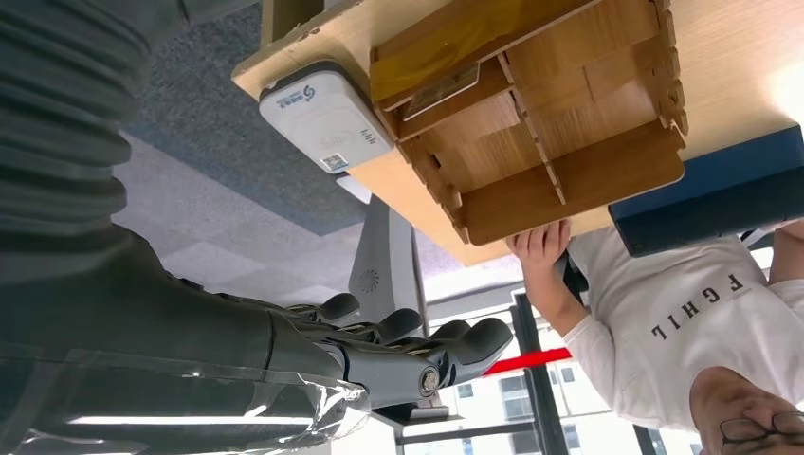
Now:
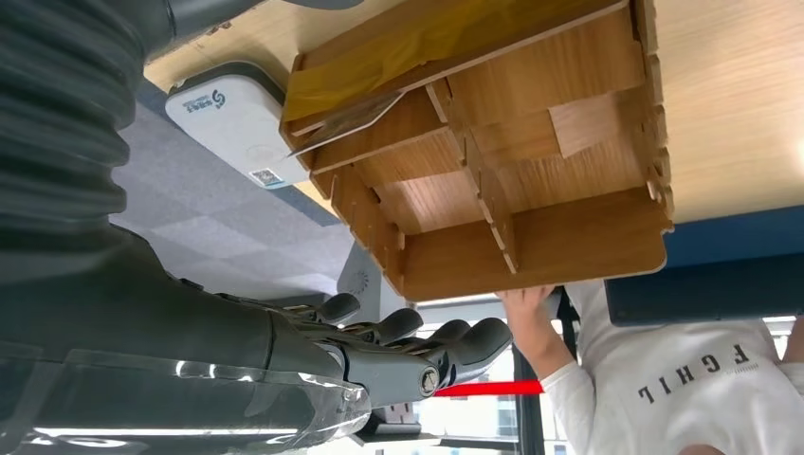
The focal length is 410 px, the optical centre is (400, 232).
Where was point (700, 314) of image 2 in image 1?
[704, 235]
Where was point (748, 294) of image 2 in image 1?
[740, 212]
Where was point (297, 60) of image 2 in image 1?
[371, 53]
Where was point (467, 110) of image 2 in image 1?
[522, 73]
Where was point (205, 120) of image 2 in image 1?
[295, 113]
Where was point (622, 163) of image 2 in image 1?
[639, 103]
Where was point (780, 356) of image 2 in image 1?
[767, 278]
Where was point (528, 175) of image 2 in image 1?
[564, 125]
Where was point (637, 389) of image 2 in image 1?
[650, 329]
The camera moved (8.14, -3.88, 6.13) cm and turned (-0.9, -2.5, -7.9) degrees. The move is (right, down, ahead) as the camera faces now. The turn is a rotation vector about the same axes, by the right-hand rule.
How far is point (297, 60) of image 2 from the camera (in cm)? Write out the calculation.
In image 1: (371, 53)
Lens distortion: small
Corrected for the turn = (371, 53) rotated by (0.9, 2.5, 7.9) degrees = (414, 44)
Parallax in x = 414 - 297 = 117 px
Pixels from centre = 414 - 400 = 14 px
Depth = (focal length * move right - pixels from centre * move ahead) / parallax = (410 * 8.14 - 14 * 6.13) / 117 = (3337.4 - 85.82) / 117 = 3251.58 / 117 = 27.8 cm
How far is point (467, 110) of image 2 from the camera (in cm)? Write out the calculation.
In image 1: (522, 73)
Lens distortion: small
Corrected for the turn = (522, 73) rotated by (0.9, 2.5, 7.9) degrees = (564, 83)
Parallax in x = 564 - 467 = 97 px
Pixels from centre = 564 - 400 = 164 px
Depth = (focal length * move right - pixels from centre * move ahead) / parallax = (410 * 8.14 - 164 * 6.13) / 97 = (3337.4 - 1005.32) / 97 = 2332.08 / 97 = 24.0 cm
